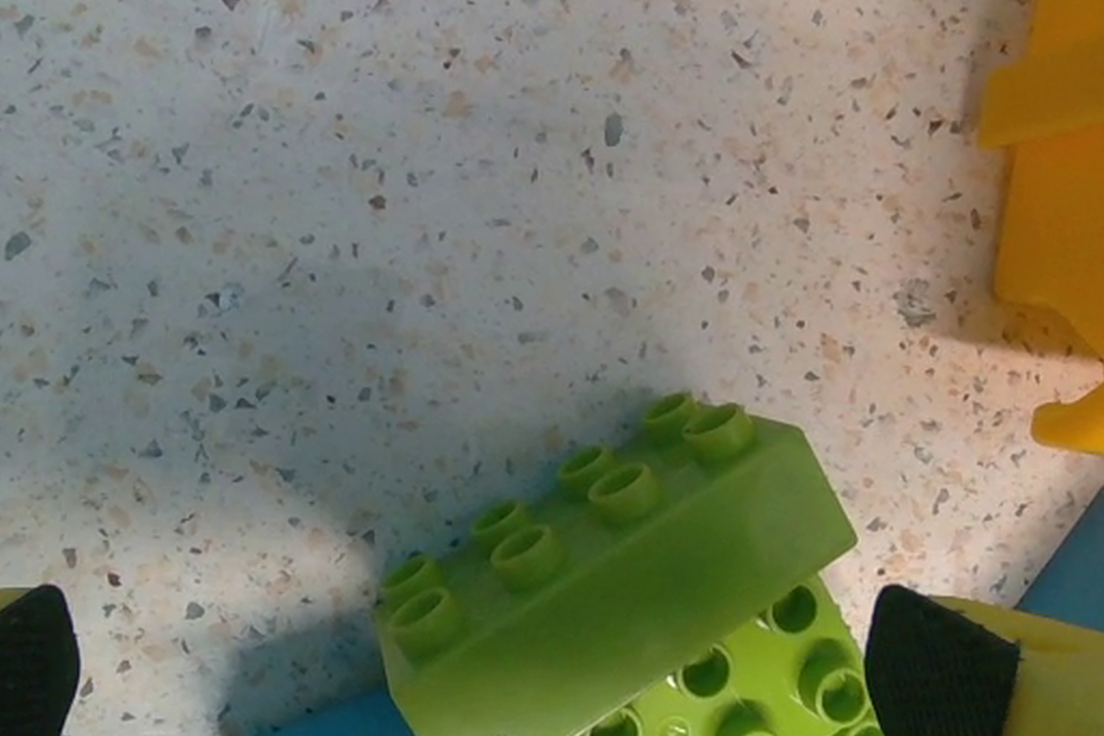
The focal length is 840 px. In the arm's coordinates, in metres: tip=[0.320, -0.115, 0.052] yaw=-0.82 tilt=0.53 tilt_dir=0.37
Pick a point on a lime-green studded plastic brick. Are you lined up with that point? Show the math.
Lime-green studded plastic brick: at (582, 592)
Where the gripper would land: (439, 581)
Error right in the picture ~ 0.017 m
Error up in the picture ~ 0.001 m
Picture right, in the arm's axes = (cos(yaw), sin(yaw)) = (cos(-0.82), sin(-0.82)) = (0.682, -0.731)
Picture up, in the arm's axes = (-sin(yaw), cos(yaw)) = (0.731, 0.682)
Move = error right * picture right + error up * picture up = 0.017 * (0.682, -0.731) + 0.001 * (0.731, 0.682) = (0.012, -0.012) m
New position = tip + move = (0.320, -0.115) + (0.012, -0.012) = (0.332, -0.127) m
Distance to move = sqrt(0.012**2 + (-0.012)**2) = 0.017 m
Lined up (within 0.02 m)? 0.017 < 0.02, so yes
